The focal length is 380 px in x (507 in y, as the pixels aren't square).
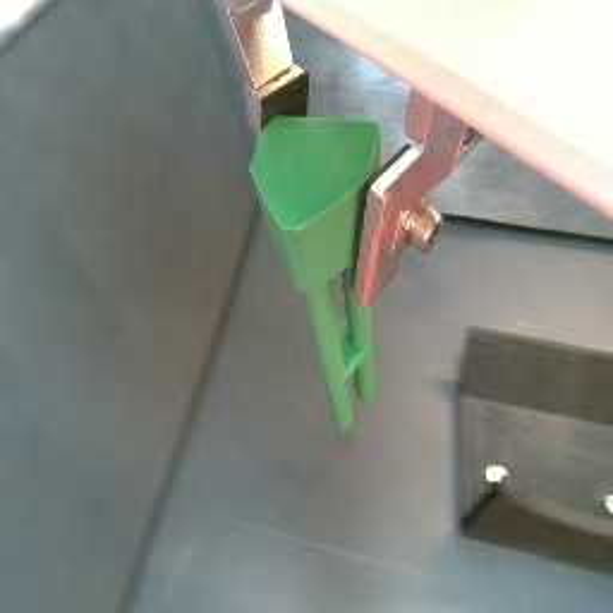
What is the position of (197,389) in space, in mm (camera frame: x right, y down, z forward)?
(-84, 50, 310)

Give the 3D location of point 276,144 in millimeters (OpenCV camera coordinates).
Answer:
(-8, -44, 134)

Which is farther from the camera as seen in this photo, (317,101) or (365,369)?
(317,101)

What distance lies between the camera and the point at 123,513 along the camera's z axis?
0.248m

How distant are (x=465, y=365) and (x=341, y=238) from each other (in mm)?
201

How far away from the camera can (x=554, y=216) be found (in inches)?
13.87

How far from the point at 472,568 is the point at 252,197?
309mm

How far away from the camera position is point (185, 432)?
29.6cm

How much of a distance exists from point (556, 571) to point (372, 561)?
0.117 m

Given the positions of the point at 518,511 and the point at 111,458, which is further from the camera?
the point at 111,458

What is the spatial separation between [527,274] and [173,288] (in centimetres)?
31.8

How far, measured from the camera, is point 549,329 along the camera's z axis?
1.042 ft

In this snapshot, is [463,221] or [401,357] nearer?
[401,357]

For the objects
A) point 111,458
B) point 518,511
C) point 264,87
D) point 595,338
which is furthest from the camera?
point 595,338

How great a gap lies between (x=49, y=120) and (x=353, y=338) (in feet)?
0.803

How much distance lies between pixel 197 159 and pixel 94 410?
0.192 metres

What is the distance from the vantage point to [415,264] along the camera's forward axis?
1.176 ft

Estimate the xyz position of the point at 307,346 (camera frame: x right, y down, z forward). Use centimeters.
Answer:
(0.7, 2.4, 32.6)

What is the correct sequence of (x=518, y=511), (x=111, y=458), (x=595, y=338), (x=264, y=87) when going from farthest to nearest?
(x=595, y=338), (x=111, y=458), (x=518, y=511), (x=264, y=87)

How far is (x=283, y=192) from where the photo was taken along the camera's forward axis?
0.126 m

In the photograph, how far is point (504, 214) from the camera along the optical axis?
1.184ft

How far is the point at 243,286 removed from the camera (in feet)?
1.182

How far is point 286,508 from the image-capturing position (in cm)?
26.6
